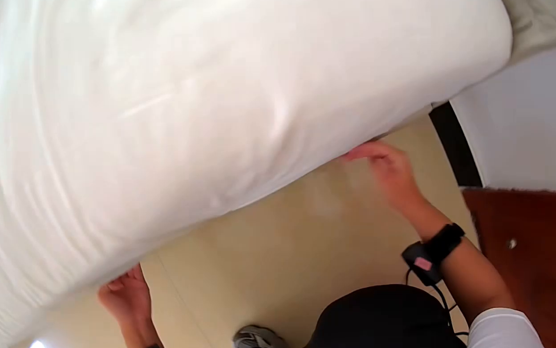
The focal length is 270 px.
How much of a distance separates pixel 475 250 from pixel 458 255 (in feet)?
0.094

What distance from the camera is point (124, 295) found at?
0.344 metres

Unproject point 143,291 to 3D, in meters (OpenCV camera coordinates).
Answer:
(-0.217, 0.182, 0.369)

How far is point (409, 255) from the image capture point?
0.350 metres

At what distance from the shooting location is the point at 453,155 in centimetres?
59.0

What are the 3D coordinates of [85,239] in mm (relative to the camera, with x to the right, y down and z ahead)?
(-123, 38, 138)

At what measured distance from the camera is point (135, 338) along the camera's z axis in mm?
317

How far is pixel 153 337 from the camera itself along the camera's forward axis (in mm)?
340

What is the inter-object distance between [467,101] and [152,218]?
2.055 feet

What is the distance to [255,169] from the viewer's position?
0.159 m

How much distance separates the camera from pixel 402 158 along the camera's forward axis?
1.213 ft

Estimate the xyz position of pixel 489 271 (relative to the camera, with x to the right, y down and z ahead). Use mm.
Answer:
(295, 128, 277)

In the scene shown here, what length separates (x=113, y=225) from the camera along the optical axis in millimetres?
139

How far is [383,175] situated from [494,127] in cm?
35.4

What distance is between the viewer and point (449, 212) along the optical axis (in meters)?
0.614
